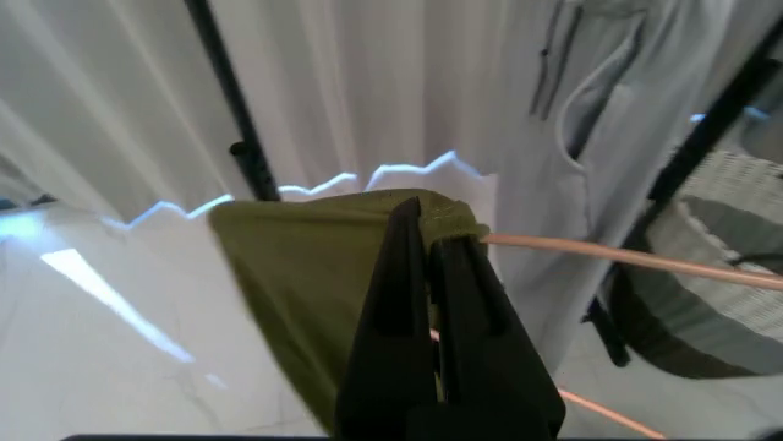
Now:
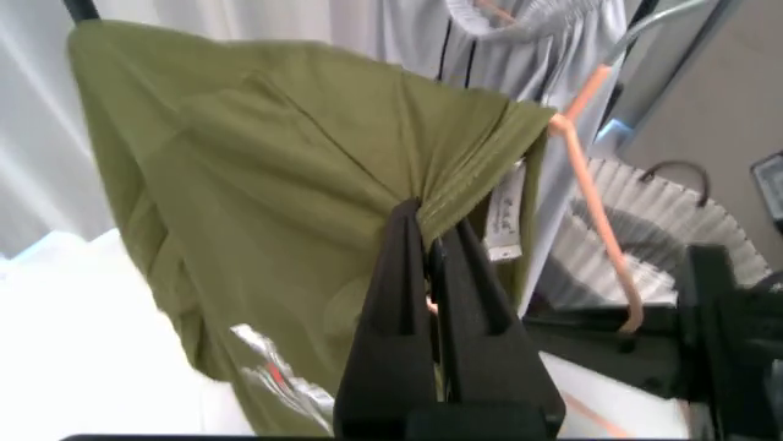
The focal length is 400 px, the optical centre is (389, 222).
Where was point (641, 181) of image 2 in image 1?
[779, 179]
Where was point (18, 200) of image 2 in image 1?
[135, 172]
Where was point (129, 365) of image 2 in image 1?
[220, 329]
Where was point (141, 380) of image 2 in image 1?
[230, 343]
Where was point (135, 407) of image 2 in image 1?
[224, 367]
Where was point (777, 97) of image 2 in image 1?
out of view
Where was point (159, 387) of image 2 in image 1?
[245, 352]
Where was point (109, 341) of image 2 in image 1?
[204, 304]
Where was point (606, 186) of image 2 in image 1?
[732, 183]
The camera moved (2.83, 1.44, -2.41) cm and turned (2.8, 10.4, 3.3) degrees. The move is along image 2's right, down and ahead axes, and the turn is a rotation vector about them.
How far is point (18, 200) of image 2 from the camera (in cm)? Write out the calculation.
In image 1: (135, 172)
Lens distortion: small
With the camera's turn undone = (135, 172) rotated by (-2.8, -10.4, -3.3) degrees = (18, 205)
Shift in y = 205 - 200 = 5 px, too small to triangulate
Depth by eye ≈ 112.0 cm
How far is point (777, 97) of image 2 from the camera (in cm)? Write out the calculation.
In image 1: out of view, so can't triangulate
Depth by eye ≈ 121.3 cm
